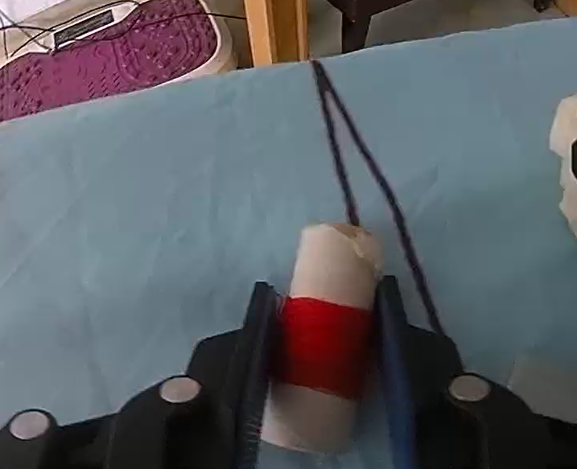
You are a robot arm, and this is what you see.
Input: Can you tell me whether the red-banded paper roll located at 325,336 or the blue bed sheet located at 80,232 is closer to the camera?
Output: the red-banded paper roll
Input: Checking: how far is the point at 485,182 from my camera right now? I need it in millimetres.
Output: 142 mm
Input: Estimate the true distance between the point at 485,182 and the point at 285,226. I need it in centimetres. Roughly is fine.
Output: 6 cm
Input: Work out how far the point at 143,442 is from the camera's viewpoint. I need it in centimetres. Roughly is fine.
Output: 7 cm
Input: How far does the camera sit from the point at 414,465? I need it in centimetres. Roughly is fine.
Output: 7 cm
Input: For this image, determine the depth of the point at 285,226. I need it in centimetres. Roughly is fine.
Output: 14 cm
